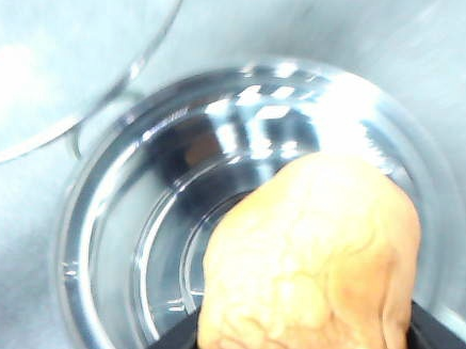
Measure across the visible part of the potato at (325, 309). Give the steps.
True size ≈ 4.6 cm
Edge pixels: (202, 302), (411, 315)
Size in the image = √((411 − 202)² + (315 − 302)²) = 209 px
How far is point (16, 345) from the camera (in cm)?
39.6
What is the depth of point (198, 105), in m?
0.33
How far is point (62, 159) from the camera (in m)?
0.46
